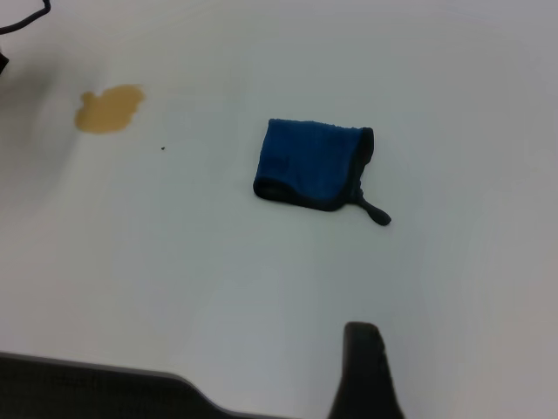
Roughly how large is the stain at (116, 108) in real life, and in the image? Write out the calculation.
True size ~ 7.3 cm
Opposite edges: (75, 117), (139, 104)
Apparent size = sqrt((139 - 75)**2 + (117 - 104)**2) = 65 px
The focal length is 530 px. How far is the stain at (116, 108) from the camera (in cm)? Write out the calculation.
Distance from the camera = focal length * true size / apparent size = 530 * 7.3 / 65 = 59.5 cm
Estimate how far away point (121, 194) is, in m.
0.554
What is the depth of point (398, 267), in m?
0.511
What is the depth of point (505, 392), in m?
0.450
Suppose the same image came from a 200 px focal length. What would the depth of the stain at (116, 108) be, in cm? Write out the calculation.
Distance from the camera = focal length * true size / apparent size = 200 * 7.3 / 65 = 22.5 cm
